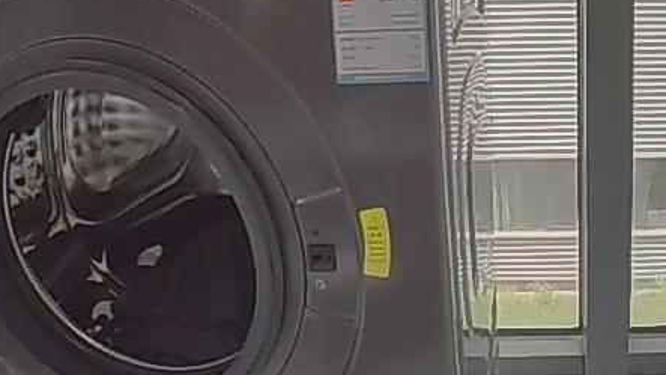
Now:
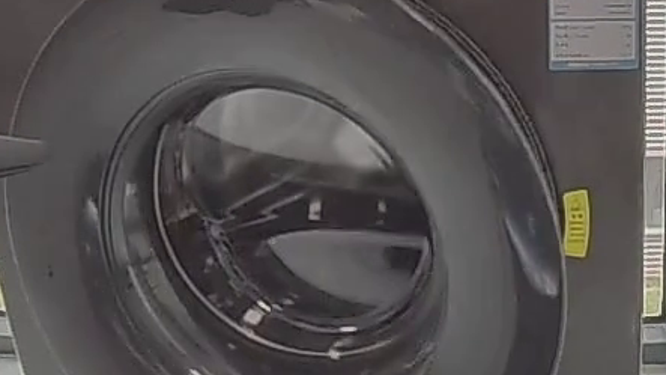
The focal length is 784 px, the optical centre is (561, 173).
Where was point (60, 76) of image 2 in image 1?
out of view
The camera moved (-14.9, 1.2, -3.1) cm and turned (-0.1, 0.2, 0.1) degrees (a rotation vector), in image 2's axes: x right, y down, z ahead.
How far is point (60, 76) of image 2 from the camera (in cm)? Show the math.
In image 1: out of view, so can't triangulate
Depth by eye ≈ 56.8 cm
